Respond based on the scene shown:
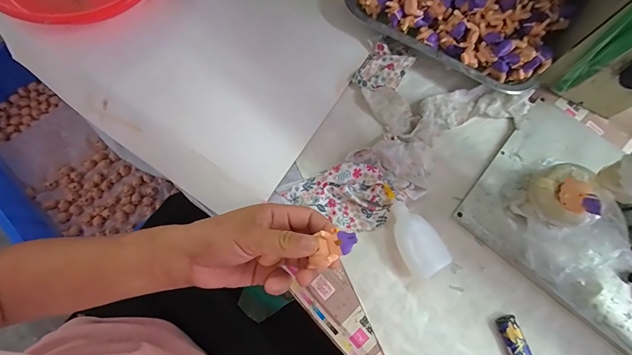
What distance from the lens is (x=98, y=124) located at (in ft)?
1.322

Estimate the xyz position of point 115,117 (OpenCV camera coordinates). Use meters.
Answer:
(-0.243, -0.072, 0.396)

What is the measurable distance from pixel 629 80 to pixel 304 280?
39.8 cm

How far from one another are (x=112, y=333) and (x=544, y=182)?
0.501 meters

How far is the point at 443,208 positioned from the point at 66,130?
1001mm

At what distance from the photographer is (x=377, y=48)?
0.412m

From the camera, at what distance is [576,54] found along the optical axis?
363mm

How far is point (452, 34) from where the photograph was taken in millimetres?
385

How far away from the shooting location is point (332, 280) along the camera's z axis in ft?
1.150

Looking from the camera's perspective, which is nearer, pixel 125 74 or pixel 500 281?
pixel 500 281

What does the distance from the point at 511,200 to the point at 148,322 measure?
44.4 centimetres

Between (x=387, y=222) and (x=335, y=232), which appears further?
(x=387, y=222)

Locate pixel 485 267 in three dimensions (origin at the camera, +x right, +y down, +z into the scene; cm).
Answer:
(18.5, 9.9, 35.7)

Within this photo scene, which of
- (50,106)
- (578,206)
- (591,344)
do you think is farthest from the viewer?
(50,106)

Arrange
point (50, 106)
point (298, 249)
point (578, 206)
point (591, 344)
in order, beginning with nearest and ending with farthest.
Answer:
point (298, 249)
point (578, 206)
point (591, 344)
point (50, 106)

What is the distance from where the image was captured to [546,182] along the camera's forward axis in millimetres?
338

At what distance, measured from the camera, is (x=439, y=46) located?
406mm

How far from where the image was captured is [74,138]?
0.896 meters

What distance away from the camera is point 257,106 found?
0.482 meters

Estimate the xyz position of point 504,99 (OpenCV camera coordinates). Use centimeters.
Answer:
(23.4, -9.7, 40.7)

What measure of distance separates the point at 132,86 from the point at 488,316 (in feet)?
1.572

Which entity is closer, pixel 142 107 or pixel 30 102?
pixel 142 107

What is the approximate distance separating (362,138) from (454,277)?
187 millimetres
